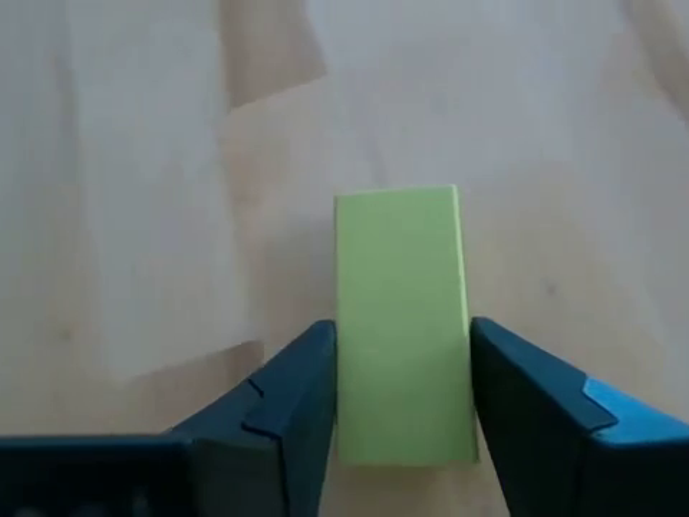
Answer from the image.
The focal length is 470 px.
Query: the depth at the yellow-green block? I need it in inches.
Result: 3.6
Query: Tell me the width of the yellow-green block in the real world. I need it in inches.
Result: 1.0
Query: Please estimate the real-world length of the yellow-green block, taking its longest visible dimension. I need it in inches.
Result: 2.2
